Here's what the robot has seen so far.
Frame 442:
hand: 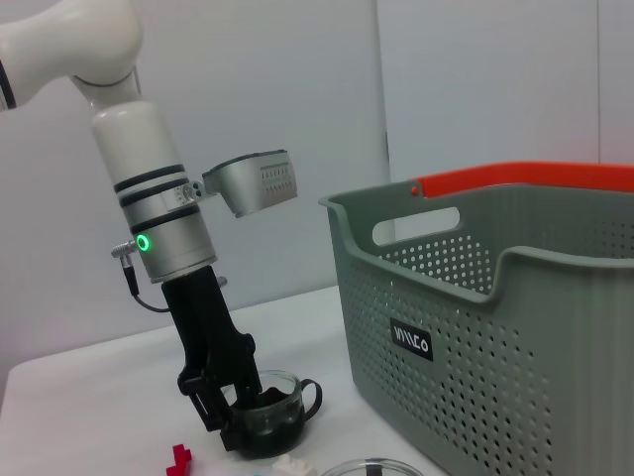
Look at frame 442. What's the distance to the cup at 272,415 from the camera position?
Approximately 52.0cm.
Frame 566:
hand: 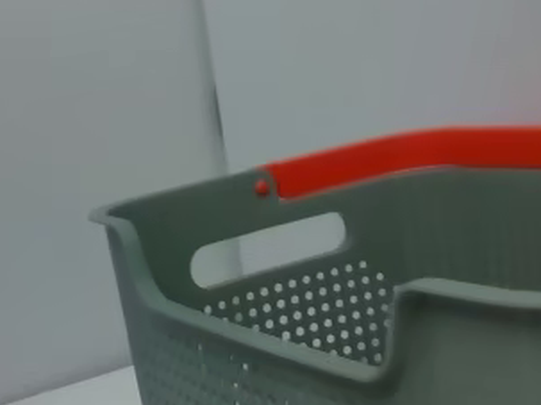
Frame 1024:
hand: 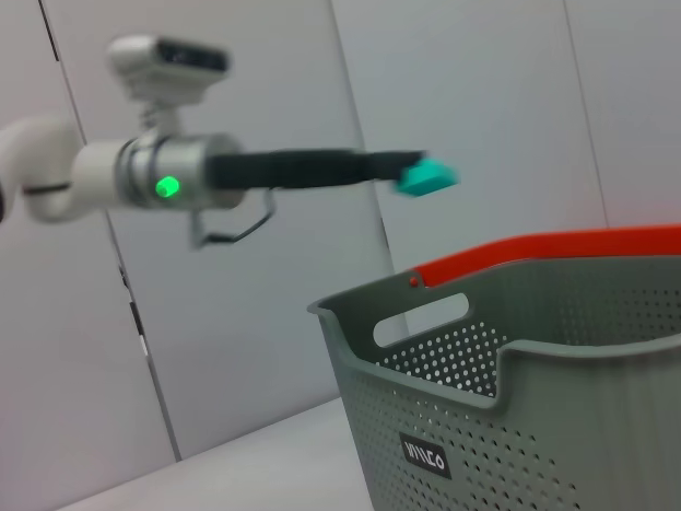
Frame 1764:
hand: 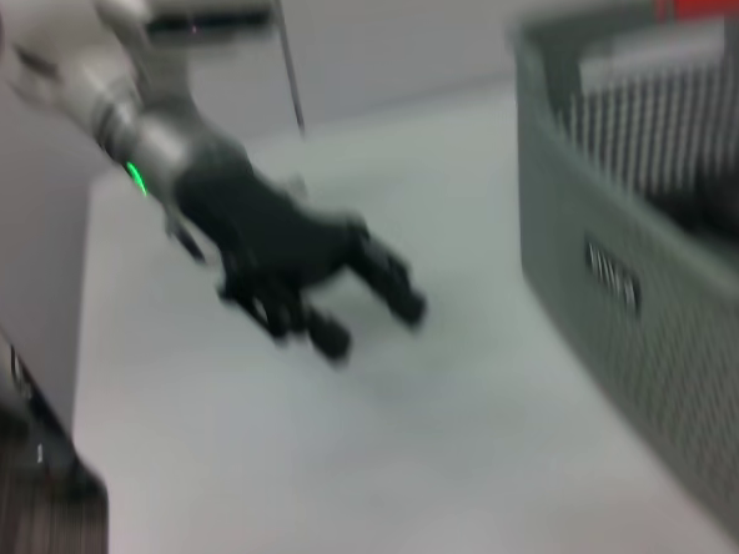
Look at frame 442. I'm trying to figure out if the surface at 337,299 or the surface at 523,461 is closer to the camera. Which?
It looks like the surface at 523,461 is nearer.
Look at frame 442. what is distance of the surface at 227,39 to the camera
Estimated at 84.1cm.
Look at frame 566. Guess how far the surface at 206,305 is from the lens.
Estimated at 64.7cm.
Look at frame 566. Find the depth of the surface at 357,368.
About 38.9cm.
